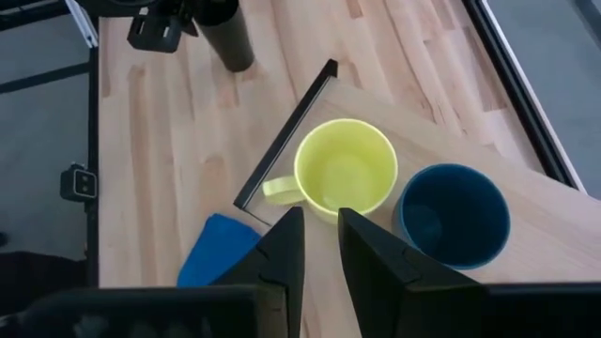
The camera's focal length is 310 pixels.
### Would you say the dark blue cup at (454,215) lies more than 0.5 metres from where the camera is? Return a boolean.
false

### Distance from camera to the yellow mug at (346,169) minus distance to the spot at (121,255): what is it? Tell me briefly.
Something like -0.164 metres.

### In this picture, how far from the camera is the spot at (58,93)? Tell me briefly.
Maybe 1.655 metres.

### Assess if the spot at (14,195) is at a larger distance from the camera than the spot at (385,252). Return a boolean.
true

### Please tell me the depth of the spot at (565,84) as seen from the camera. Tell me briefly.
1.399 metres, roughly.

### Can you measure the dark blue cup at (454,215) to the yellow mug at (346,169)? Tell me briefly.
Roughly 0.113 metres in a straight line.

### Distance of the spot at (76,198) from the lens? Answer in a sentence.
The spot at (76,198) sits about 0.496 metres away.

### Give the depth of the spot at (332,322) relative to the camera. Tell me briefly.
Roughly 0.439 metres from the viewpoint.

